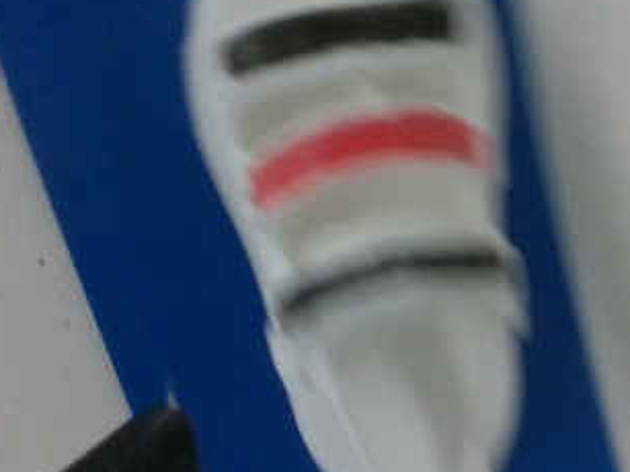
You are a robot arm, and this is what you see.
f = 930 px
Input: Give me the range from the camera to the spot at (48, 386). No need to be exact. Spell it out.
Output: Twenty centimetres
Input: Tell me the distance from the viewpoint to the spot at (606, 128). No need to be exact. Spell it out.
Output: Nineteen centimetres
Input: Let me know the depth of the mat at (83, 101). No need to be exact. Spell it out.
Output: Nineteen centimetres
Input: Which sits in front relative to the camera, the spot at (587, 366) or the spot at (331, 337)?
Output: The spot at (331, 337)
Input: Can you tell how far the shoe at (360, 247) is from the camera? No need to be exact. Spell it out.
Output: Seventeen centimetres
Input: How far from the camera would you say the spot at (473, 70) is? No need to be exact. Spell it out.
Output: Eighteen centimetres
